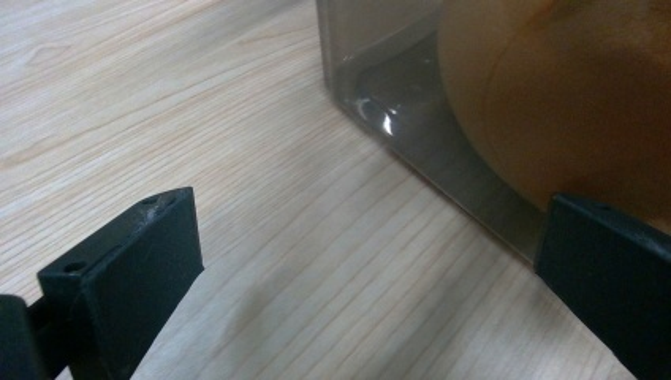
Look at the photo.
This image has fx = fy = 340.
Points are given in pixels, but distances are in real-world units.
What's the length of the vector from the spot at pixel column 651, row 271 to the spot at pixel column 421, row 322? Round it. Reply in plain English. 7 centimeters or so.
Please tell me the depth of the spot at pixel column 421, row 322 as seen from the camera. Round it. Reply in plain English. The spot at pixel column 421, row 322 sits about 12 centimeters away.
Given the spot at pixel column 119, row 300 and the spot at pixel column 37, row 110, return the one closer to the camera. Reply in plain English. The spot at pixel column 119, row 300 is nearer the lens.
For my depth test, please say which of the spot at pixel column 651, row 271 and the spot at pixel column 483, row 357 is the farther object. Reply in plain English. I'd go with the spot at pixel column 483, row 357.
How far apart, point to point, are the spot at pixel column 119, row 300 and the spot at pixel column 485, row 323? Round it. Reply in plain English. Approximately 11 centimeters.
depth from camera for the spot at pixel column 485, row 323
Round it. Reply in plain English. Approximately 12 centimeters.
